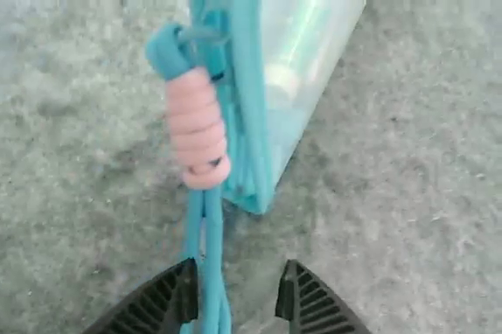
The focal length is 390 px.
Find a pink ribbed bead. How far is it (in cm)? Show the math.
Pixel: (198, 132)
Edges: (184, 73), (209, 188)
Size in the image = sqrt((209 - 184)^2 + (188 - 73)^2) = 118 px
Real size: about 3.5 cm
Distance from the camera = focal length * real size / size in the image = 390 * 3.5 / 118 = 11.6 cm
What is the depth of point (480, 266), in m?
0.231
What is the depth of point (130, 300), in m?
0.107
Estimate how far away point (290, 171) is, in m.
0.204
